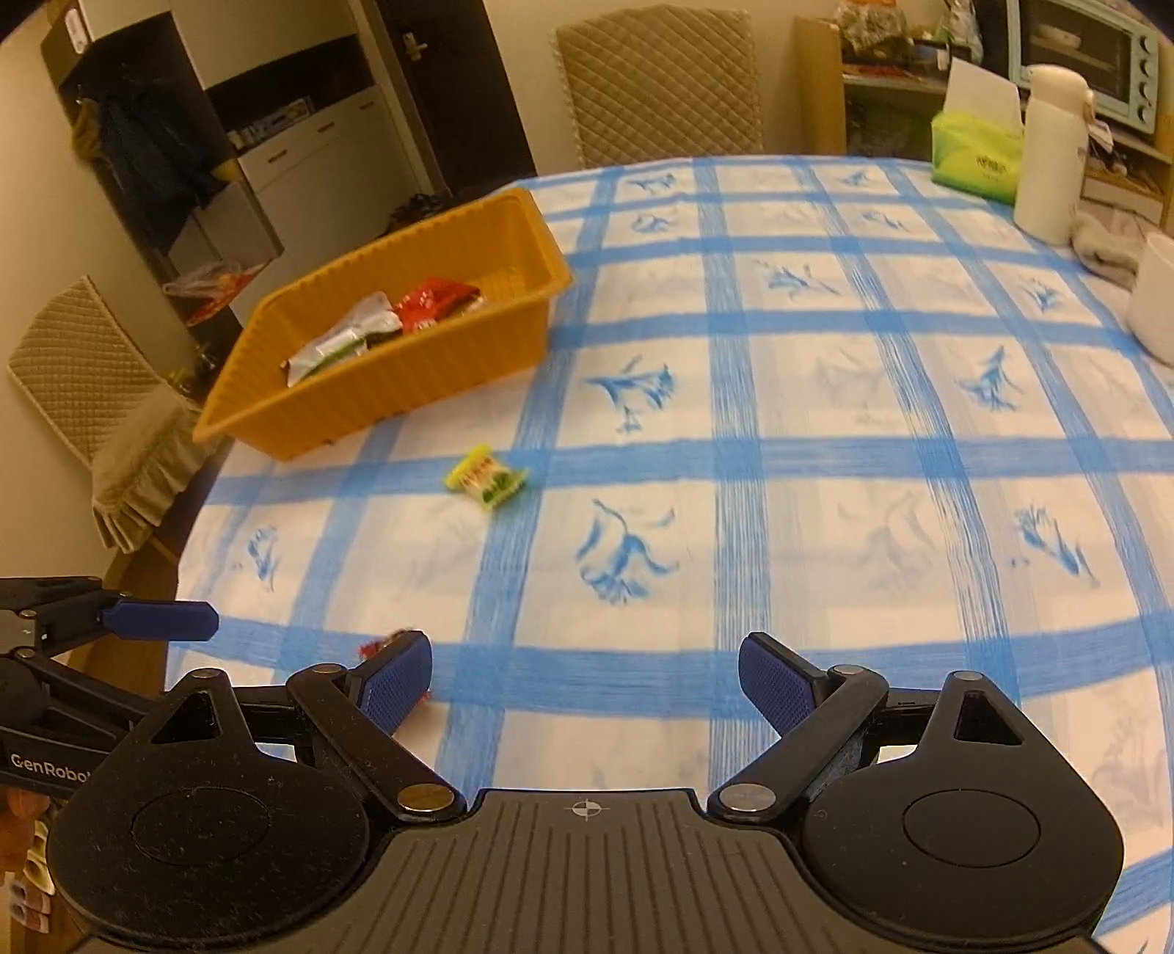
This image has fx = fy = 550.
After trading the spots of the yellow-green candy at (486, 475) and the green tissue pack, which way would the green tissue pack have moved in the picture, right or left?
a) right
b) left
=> b) left
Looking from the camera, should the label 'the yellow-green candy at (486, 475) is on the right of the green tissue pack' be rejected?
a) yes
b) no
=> a) yes
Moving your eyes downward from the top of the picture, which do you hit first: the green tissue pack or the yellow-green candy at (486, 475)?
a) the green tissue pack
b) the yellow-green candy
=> a) the green tissue pack
